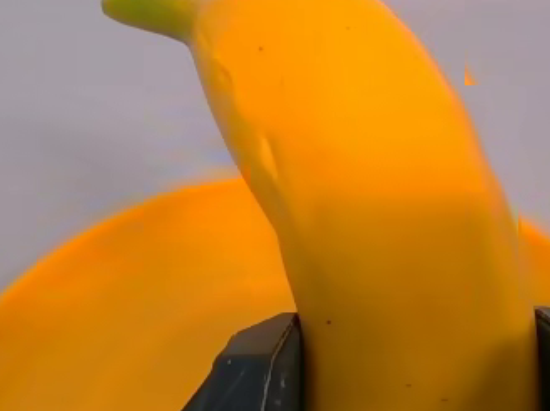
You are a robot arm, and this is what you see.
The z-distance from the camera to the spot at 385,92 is 0.09 meters.
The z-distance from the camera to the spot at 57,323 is 0.20 meters.
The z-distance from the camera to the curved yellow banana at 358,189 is 0.09 meters.
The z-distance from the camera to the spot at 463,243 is 0.08 meters.
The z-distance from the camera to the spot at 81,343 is 0.19 meters.
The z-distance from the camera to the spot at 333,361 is 0.08 meters.
